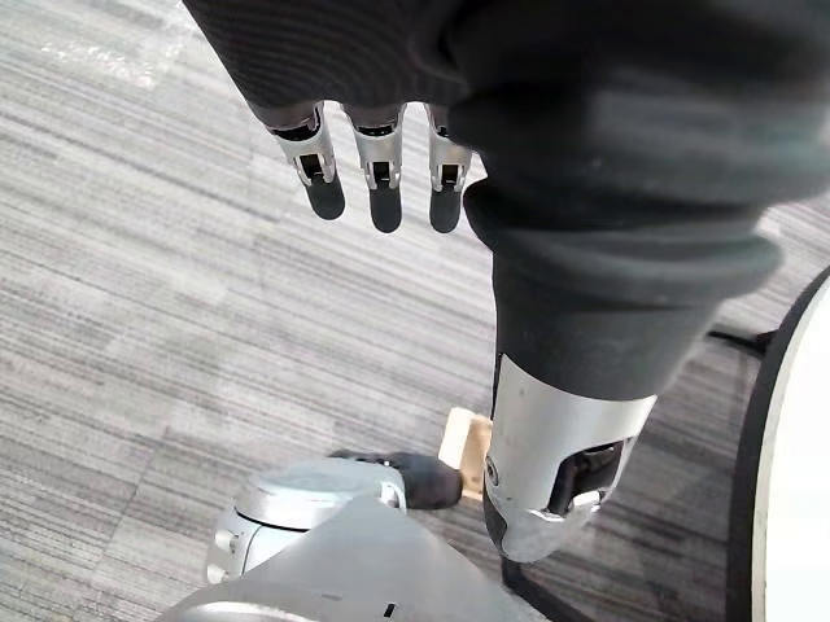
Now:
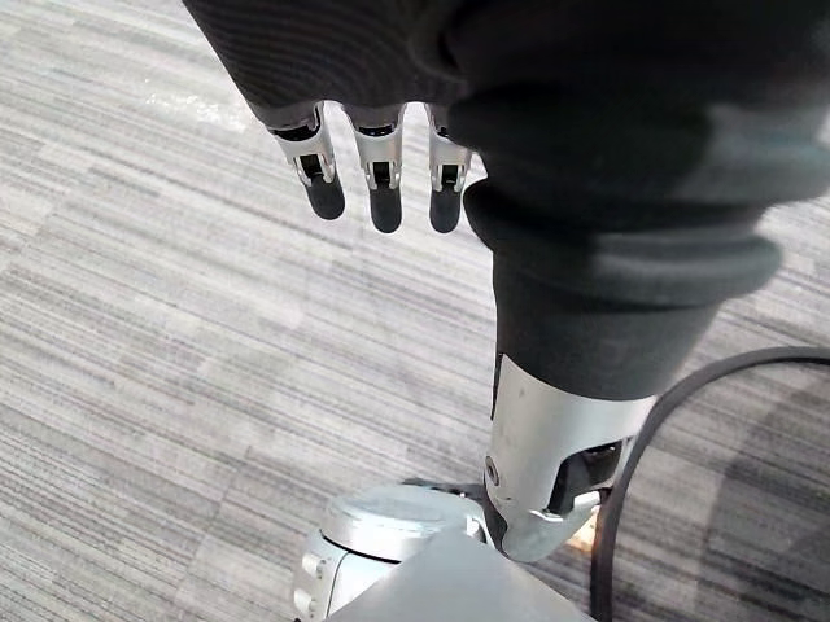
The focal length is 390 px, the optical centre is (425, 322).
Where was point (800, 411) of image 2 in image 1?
[689, 378]
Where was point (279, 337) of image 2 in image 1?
[198, 313]
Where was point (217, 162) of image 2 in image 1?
[123, 122]
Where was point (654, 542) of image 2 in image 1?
hidden
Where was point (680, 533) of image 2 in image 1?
hidden
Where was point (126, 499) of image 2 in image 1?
[32, 485]
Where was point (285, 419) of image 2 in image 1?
[207, 397]
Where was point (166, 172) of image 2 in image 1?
[65, 132]
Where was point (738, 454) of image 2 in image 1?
hidden
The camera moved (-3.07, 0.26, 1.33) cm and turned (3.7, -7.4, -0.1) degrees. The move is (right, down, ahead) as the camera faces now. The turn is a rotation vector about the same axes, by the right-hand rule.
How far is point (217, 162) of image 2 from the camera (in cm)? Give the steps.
In image 1: (123, 122)
Lens distortion: small
Corrected for the turn = (123, 122) rotated by (-3.7, 7.4, 0.1) degrees = (204, 167)
Shift in x = 204 - 217 = -13 px
Pixels from centre = 204 - 425 = -221 px
Depth = (focal length · move right - pixels from centre · move ahead) / shift = (390 · (-3.07) - (-221) · 1.33) / (-13) = (-1197.3 - (-293.93)) / (-13) = -903.37 / (-13) = 69.5 cm
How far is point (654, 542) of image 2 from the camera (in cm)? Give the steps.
In image 1: hidden, so can't triangulate
Depth ≈ 50.5 cm
